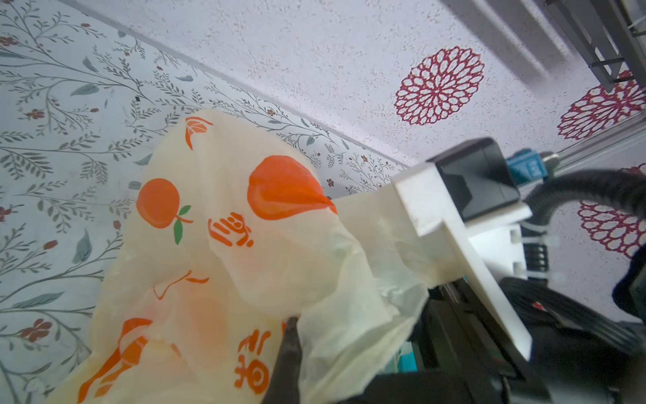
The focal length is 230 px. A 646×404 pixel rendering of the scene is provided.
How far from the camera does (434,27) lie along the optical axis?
1.297ft

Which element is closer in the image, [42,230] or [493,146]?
[493,146]

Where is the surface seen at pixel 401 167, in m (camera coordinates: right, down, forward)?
(0.261, -0.085, 0.614)

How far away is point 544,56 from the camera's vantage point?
42.8cm

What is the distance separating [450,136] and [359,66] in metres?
0.322

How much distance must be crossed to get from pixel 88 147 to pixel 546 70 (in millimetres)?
777

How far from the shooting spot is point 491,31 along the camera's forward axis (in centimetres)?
39.7

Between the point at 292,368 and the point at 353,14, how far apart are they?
47.1 cm

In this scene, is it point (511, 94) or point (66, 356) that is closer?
point (66, 356)

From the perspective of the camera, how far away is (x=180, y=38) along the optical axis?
1.324ft

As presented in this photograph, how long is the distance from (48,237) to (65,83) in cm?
19.4

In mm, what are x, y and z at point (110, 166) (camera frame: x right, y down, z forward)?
(-228, -38, 263)

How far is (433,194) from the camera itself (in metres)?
0.097

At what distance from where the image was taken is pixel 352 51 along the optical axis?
42.7 cm

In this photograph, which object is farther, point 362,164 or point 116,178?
point 362,164

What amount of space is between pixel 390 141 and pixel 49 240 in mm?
642

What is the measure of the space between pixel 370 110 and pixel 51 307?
0.580 metres

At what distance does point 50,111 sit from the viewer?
25.8 cm

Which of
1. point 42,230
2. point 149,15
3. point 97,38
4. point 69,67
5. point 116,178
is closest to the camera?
point 42,230

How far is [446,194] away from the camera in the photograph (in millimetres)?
95

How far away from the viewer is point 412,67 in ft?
1.484

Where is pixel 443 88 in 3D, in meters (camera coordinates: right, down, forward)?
(0.298, -0.228, 0.488)

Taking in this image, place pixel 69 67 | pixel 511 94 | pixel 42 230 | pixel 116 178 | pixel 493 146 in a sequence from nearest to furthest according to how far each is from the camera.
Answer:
pixel 493 146
pixel 42 230
pixel 116 178
pixel 69 67
pixel 511 94
